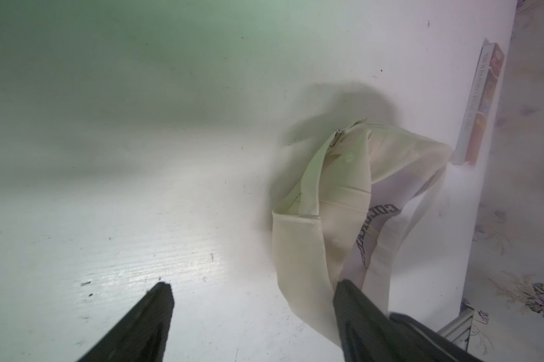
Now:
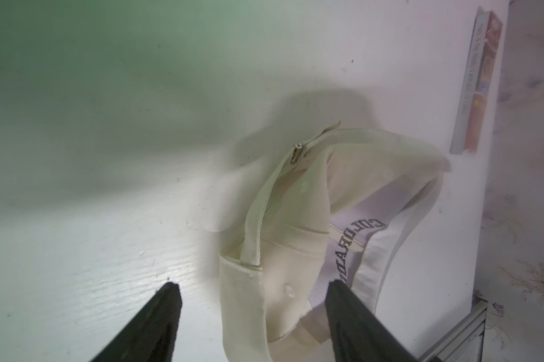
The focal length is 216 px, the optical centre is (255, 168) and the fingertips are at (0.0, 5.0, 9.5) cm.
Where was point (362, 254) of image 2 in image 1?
[377, 237]
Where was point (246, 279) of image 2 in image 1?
[305, 227]
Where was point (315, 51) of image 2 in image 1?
[354, 58]
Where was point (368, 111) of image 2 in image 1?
[390, 115]
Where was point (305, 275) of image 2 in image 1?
[352, 226]
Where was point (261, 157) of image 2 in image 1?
[305, 139]
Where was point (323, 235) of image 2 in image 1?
[367, 194]
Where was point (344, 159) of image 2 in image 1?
[380, 139]
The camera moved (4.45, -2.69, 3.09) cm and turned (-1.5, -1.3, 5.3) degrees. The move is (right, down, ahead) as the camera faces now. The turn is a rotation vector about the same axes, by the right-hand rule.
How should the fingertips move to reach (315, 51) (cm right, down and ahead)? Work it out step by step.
Same point in image 1: (354, 58)
Lens distortion: small
With the camera's turn undone = (354, 58) rotated by (1.5, 1.3, -5.3) degrees = (350, 40)
Disparity in x = 350 − 315 = 35 px
Pixels from centre = 350 − 255 = 95 px
Depth = (focal length × move right − pixels from centre × move ahead) / disparity = (216 × 4.45 − 95 × 3.09) / 35 = (961.2 − 293.55) / 35 = 667.65 / 35 = 19.1 cm
Right of the camera ≈ 5.4 cm
Down from the camera ≈ -9.7 cm
Offset = (right, down, depth) − fingertips = (5.4, -9.7, 19.1) − (0.0, 5.0, 9.5) = (5.4, -14.7, 9.6) cm
Would closing now pinch that exact spot? no
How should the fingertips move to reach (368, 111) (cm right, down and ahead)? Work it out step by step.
Same point in image 1: (390, 115)
Lens distortion: small
With the camera's turn undone = (390, 115) rotated by (1.5, 1.3, -5.3) degrees = (392, 95)
Disparity in x = 392 − 368 = 24 px
Pixels from centre = 392 − 255 = 137 px
Depth = (focal length × move right − pixels from centre × move ahead) / disparity = (216 × 4.45 − 137 × 3.09) / 24 = (961.2 − 423.33) / 24 = 537.87 / 24 = 22.4 cm
Right of the camera ≈ 11.8 cm
Down from the camera ≈ -5.6 cm
Offset = (right, down, depth) − fingertips = (11.8, -5.6, 22.4) − (0.0, 5.0, 9.5) = (11.8, -10.6, 12.9) cm
Would closing now pinch that exact spot? no
